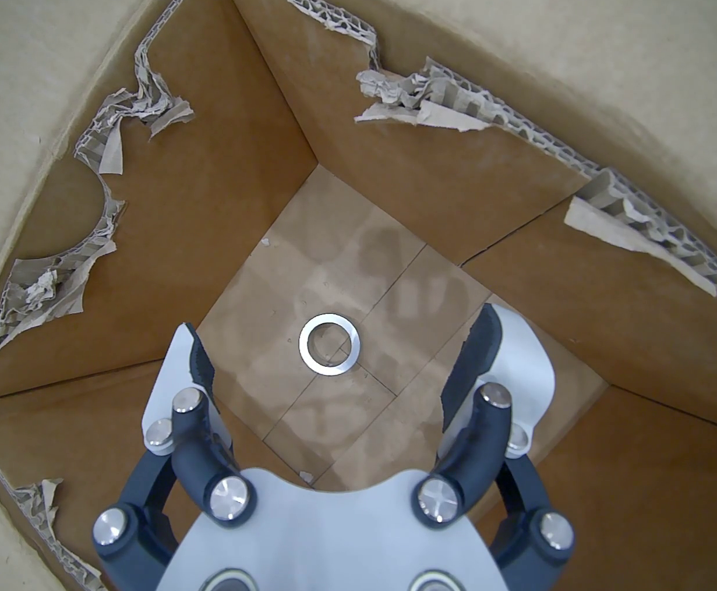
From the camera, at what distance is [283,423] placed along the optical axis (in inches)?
9.59

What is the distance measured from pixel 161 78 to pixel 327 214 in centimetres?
14.5

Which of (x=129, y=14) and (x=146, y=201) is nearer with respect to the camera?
(x=129, y=14)

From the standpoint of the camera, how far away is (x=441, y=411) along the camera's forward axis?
0.224 m

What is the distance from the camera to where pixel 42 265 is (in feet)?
0.374

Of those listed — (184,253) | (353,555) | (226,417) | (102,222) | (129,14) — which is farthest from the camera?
(226,417)

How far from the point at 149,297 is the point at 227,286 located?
72 mm

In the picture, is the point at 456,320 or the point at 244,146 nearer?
the point at 244,146

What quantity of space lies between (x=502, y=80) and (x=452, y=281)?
0.167 meters

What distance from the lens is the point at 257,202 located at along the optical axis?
0.205 m

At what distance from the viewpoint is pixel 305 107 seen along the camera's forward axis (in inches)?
5.82

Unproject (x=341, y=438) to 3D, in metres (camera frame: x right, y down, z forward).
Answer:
(-0.014, 0.120, 0.236)

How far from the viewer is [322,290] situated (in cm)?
23.7

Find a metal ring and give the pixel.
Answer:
[329, 344]

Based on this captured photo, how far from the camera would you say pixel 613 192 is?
0.066 metres

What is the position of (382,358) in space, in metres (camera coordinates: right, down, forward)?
(0.019, 0.053, 0.230)

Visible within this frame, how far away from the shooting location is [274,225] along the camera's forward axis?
24.1 centimetres

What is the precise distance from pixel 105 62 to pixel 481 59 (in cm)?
12.9
